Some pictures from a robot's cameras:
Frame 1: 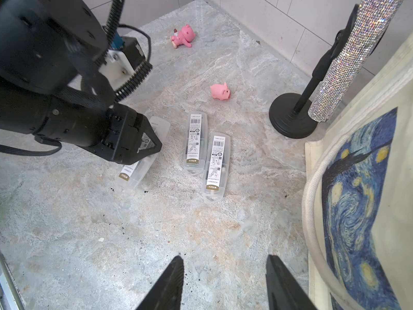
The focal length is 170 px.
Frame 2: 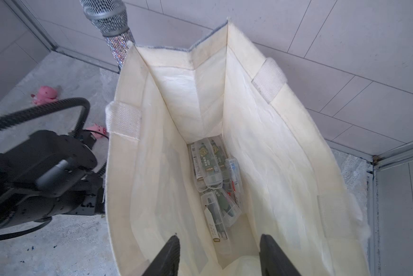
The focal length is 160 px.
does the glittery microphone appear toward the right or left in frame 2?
left
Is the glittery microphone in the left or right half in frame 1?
right
